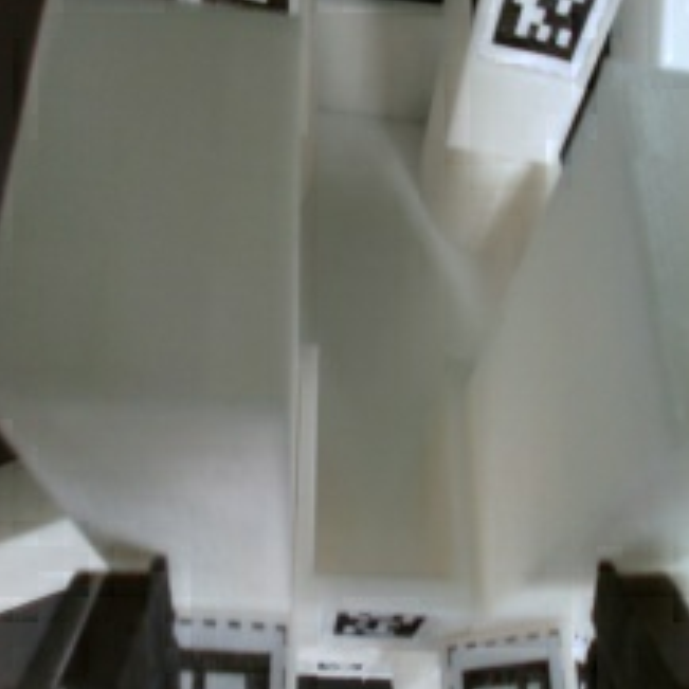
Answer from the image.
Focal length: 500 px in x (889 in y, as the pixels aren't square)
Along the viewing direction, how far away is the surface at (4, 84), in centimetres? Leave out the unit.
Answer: 16.5
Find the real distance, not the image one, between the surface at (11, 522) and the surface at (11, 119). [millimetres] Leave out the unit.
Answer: 84
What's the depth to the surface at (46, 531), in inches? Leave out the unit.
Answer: 7.3
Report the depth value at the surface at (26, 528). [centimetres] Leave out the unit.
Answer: 18.7
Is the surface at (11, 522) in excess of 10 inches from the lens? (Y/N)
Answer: N.
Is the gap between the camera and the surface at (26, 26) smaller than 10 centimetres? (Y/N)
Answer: N.
